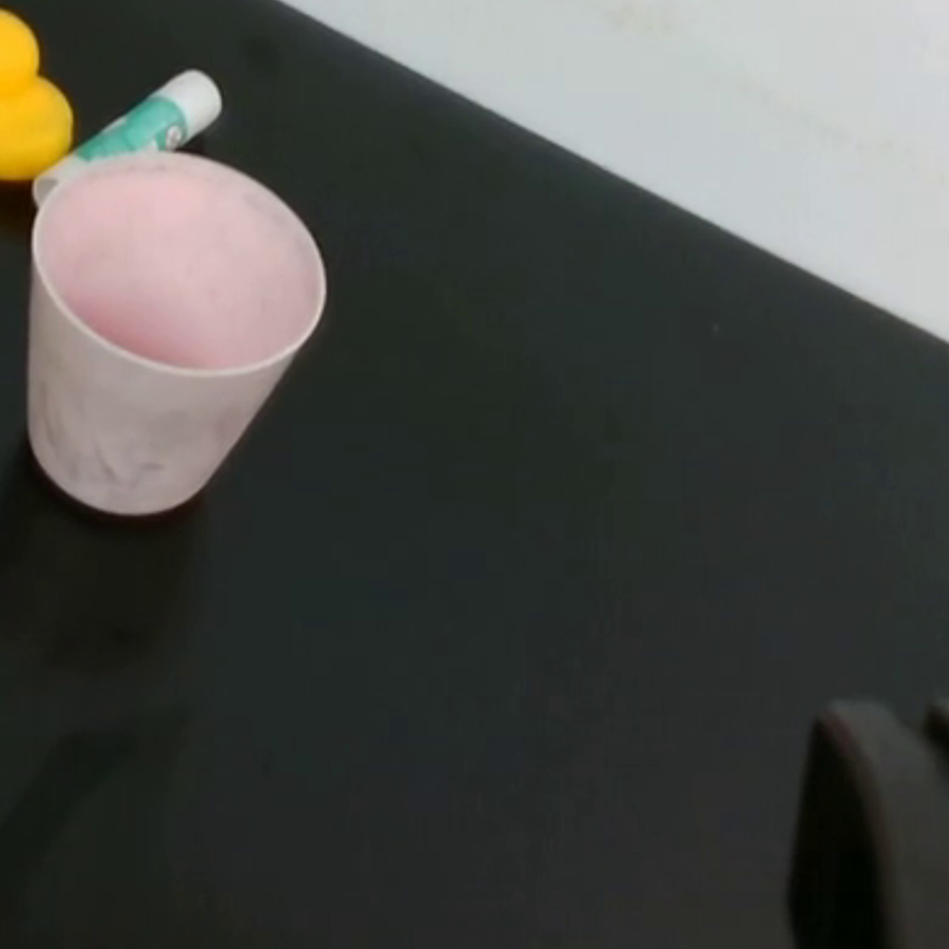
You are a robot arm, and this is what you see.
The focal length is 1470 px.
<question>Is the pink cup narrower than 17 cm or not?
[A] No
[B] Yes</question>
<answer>B</answer>
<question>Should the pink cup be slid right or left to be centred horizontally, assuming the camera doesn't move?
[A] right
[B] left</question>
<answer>A</answer>
